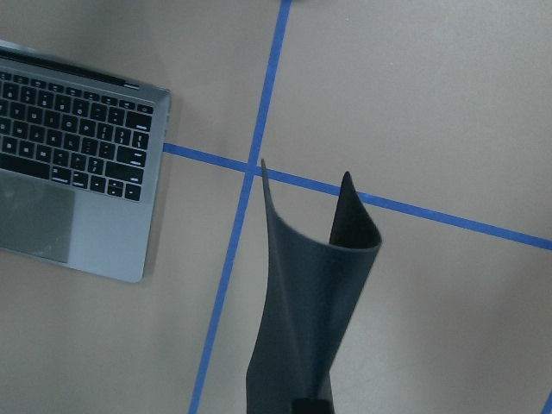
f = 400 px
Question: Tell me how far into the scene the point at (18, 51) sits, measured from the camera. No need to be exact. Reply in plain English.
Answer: The depth of the point at (18, 51) is 41 cm.

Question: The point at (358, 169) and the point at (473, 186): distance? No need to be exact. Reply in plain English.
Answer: The Euclidean distance from the point at (358, 169) to the point at (473, 186) measures 12 cm.

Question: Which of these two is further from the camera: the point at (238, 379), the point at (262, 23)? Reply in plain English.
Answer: Between the point at (238, 379) and the point at (262, 23), the greater distance from the camera belongs to the point at (238, 379).

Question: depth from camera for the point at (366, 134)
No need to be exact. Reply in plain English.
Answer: The point at (366, 134) has a depth from the camera of 40 cm.

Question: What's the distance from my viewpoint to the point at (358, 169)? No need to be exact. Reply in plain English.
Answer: Looking through the camera, the point at (358, 169) is about 41 cm away.

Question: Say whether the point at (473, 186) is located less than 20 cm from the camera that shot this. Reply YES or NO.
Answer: NO

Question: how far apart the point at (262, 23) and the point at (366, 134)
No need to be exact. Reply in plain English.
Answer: The distance of the point at (262, 23) from the point at (366, 134) is about 15 cm.

